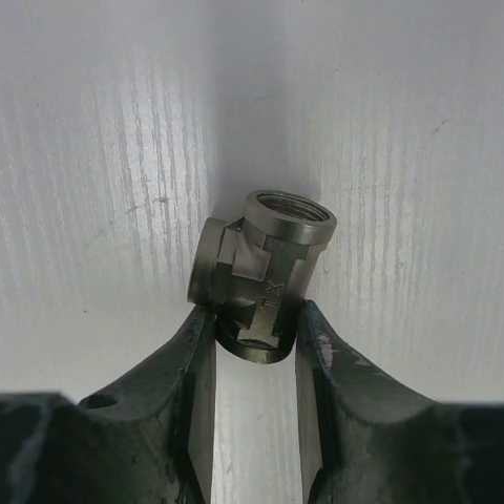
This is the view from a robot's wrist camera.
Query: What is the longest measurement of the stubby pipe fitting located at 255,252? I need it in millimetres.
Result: About 49 mm.
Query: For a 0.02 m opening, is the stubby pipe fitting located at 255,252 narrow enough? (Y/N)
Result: N.
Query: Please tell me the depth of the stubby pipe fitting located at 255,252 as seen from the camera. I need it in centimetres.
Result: About 12.4 cm.
